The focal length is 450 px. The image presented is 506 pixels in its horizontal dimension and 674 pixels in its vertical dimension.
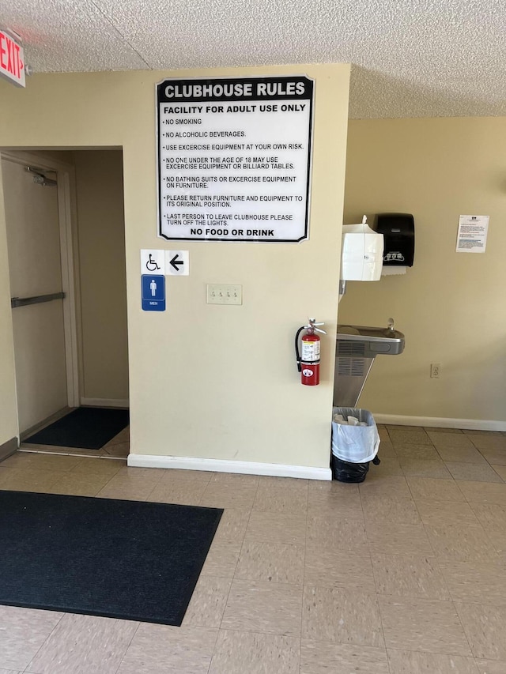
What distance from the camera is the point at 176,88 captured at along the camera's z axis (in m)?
2.58

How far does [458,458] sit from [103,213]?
131 inches

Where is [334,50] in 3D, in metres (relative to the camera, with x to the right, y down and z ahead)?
(0.41, -1.45, 2.30)

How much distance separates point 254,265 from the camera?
2676 mm

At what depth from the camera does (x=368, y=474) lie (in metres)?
2.91

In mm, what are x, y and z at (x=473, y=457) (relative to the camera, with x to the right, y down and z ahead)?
(1539, 840, 3178)

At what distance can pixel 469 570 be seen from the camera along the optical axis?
6.65 feet

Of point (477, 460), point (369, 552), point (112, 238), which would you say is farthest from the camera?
point (112, 238)

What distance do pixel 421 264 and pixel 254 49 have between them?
6.63 ft

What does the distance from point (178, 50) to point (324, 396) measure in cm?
205

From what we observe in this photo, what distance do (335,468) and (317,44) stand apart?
7.65ft

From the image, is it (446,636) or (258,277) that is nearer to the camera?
(446,636)

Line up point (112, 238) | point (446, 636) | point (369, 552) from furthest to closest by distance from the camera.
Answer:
1. point (112, 238)
2. point (369, 552)
3. point (446, 636)

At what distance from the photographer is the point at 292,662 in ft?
5.12

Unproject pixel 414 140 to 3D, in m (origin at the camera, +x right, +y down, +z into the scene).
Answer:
(1.21, -1.47, 3.40)

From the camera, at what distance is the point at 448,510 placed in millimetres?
2506

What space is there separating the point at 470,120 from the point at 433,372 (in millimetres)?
1910

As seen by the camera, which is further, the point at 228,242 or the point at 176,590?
the point at 228,242

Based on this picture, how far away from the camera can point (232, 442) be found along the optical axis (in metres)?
2.87

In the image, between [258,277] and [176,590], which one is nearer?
[176,590]

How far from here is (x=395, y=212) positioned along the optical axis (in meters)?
3.51

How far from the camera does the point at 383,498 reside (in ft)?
8.56

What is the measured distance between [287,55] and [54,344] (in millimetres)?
2772
